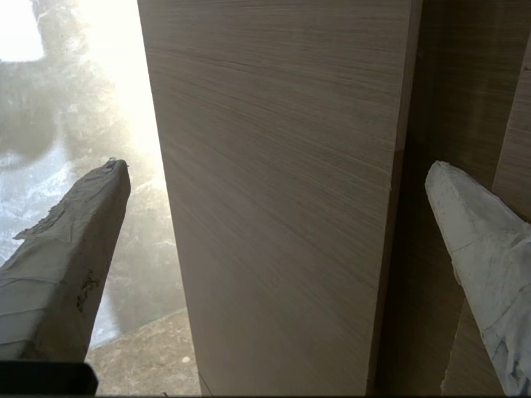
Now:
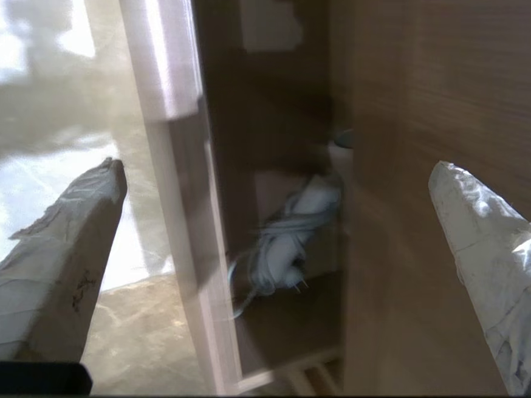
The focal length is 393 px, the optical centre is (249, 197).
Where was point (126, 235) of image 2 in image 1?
hidden
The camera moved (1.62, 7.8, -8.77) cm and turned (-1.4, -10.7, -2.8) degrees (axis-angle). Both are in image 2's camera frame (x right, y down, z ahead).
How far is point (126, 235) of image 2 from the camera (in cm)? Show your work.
In image 1: hidden, so can't triangulate
Estimated depth ≈ 72.2 cm
